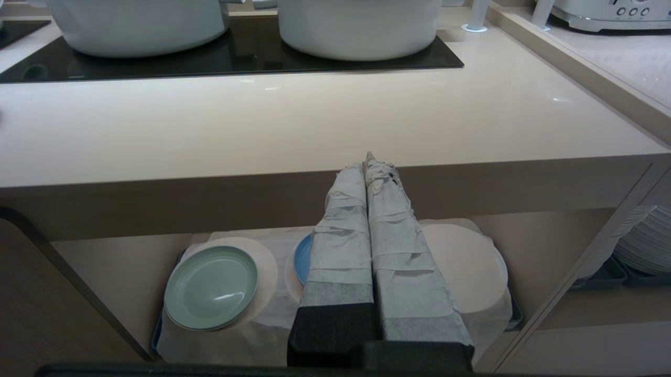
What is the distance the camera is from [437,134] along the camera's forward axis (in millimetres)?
423

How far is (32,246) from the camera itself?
0.410 meters

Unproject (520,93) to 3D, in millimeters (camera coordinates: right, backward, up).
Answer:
(276, -509, 148)

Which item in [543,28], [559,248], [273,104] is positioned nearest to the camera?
[273,104]

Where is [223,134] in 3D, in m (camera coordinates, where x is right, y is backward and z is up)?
(-0.145, -0.424, 0.071)

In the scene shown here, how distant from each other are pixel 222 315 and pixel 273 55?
1.694 feet

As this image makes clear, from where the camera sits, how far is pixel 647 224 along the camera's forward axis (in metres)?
0.763

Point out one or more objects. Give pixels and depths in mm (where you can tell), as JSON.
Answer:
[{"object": "mint plate", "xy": [209, 288], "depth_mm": 718}, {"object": "blue plate", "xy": [303, 259]}]

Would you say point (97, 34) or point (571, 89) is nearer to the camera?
point (571, 89)

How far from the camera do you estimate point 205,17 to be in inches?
24.49

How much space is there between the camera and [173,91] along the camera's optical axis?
51.7 centimetres

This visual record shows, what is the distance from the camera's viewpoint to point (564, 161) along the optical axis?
390mm

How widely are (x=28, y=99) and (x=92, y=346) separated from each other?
0.413m

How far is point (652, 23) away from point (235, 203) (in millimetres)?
918

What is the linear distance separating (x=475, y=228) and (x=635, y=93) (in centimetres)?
46.3

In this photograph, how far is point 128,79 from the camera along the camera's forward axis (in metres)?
0.550

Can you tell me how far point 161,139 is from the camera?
419mm

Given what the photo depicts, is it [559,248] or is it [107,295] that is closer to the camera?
[107,295]
